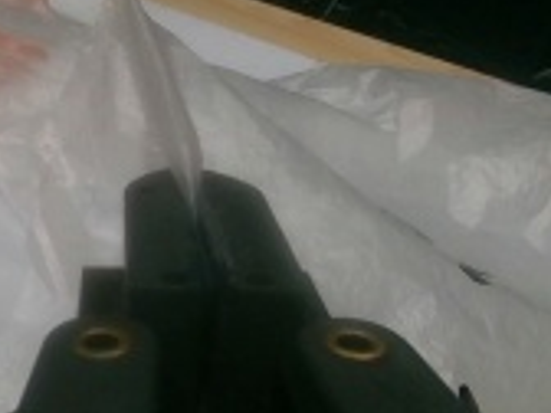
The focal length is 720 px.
Of the pair point (250, 247) and point (414, 18), the one farther out is point (414, 18).
The distance between the camera and point (224, 257) comes out to 84 mm.
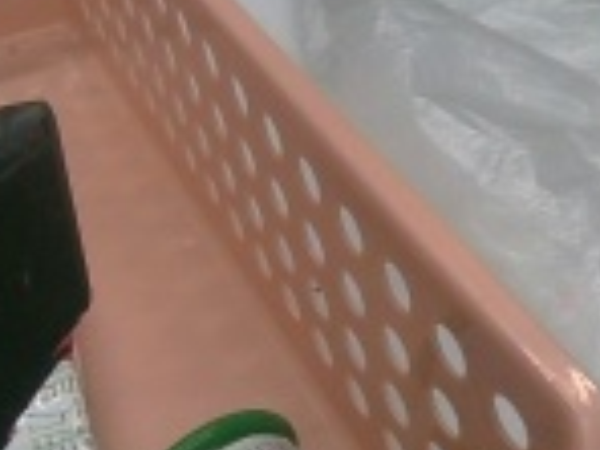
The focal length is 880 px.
Of the pair point (492, 447) and point (139, 160), the one farther out is point (139, 160).
The distance between the camera and point (350, 180) comes out to 144 mm.
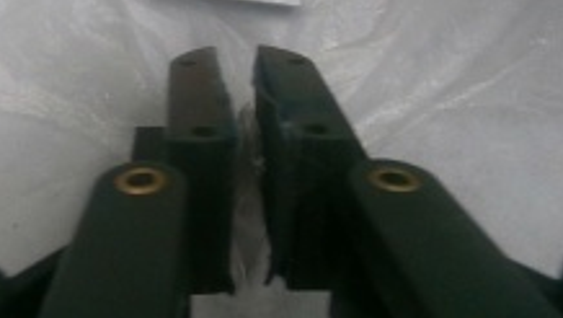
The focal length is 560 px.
Of the pair point (440, 200) and point (16, 164), the one farther out is point (16, 164).
The distance between the camera and point (236, 76) comes out to 109 mm.
